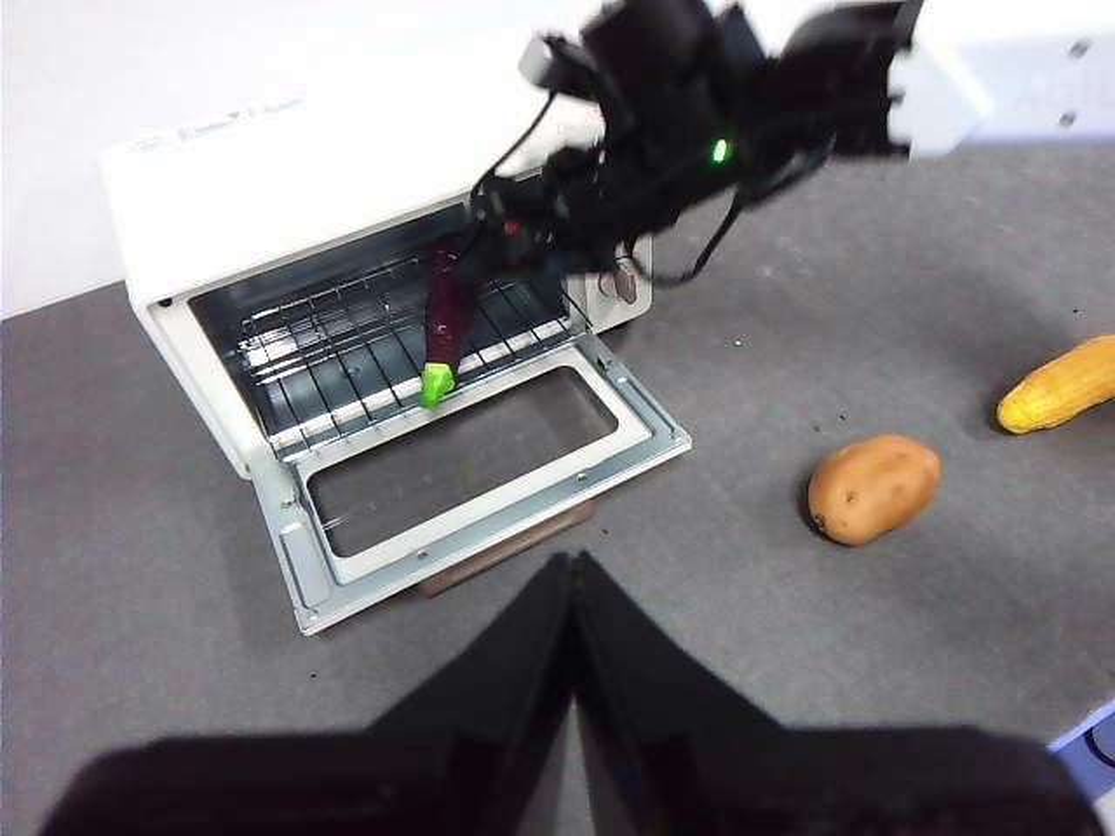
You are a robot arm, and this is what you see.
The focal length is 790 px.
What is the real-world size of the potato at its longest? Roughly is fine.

9 cm.

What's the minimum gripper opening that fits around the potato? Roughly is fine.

6 cm.

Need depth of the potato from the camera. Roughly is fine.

52 cm.

